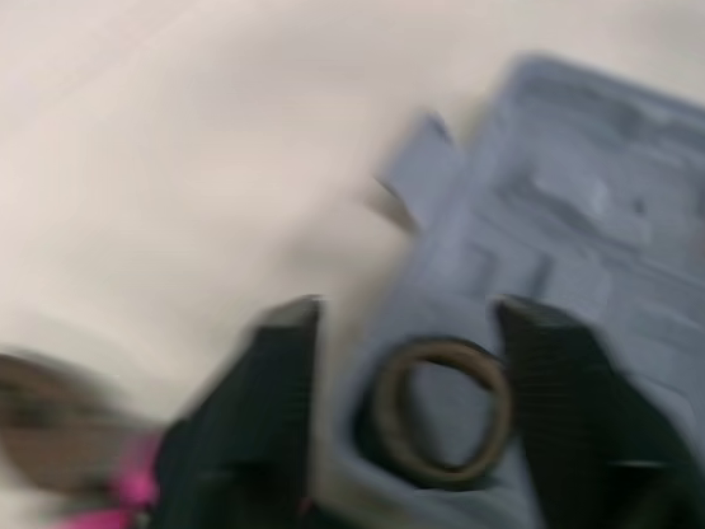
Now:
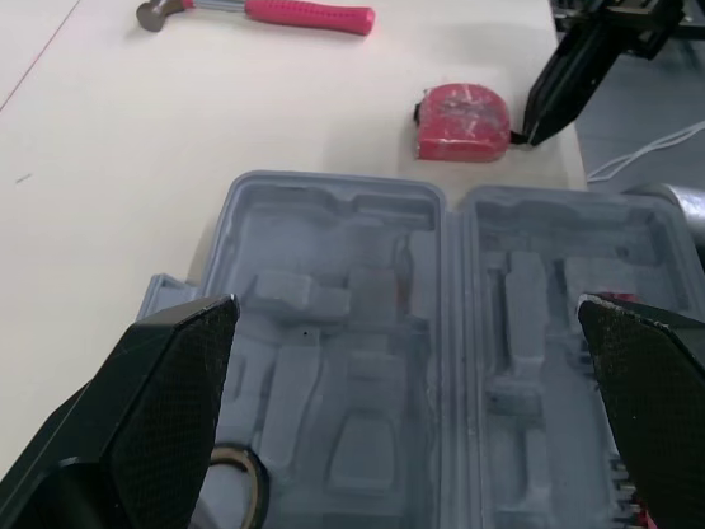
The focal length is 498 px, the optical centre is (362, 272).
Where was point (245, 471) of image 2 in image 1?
[489, 388]
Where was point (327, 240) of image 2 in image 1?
[612, 161]
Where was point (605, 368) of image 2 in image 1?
on the gripper
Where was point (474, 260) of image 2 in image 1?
out of view
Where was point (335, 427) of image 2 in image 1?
hidden
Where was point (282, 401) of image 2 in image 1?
hidden
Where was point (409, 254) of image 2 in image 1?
out of view
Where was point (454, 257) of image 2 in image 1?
out of view
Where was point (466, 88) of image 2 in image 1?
out of view
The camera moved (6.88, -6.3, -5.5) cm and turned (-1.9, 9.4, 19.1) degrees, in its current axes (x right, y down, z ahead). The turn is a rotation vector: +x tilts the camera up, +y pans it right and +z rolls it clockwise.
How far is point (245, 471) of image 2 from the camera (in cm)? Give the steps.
Same point in image 1: (489, 388)
Lens distortion: small
With the camera's turn undone = (489, 388) rotated by (1.9, -9.4, -19.1) degrees = (432, 335)
Parallax in x = 432 - 245 = 187 px
Pixels from centre = 432 - 362 = 70 px
Depth = (focal length * move right - pixels from centre * move ahead) / parallax = (498 * 6.88 - 70 * (-5.5)) / 187 = (3426.24 - (-385)) / 187 = 3811.24 / 187 = 20.4 cm
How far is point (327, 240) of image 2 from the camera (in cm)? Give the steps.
Same point in image 1: (612, 161)
Lens distortion: small
With the camera's turn undone = (612, 161) rotated by (1.9, -9.4, -19.1) degrees = (471, 92)
Parallax in y = 92 - 240 = -148 px
Pixels from centre = 92 - 272 = -180 px
Depth = (focal length * move down - pixels from centre * move ahead) / parallax = (498 * (-6.3) - (-180) * (-5.5)) / (-148) = (-3137.4 - 990) / (-148) = -4127.4 / (-148) = 27.9 cm
